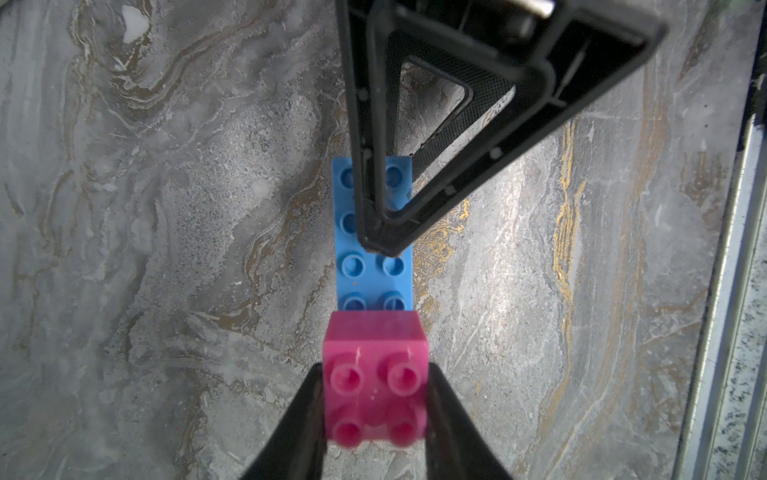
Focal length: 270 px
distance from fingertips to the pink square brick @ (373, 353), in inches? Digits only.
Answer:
1.0
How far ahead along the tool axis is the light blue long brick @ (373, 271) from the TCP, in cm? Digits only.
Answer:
2.4
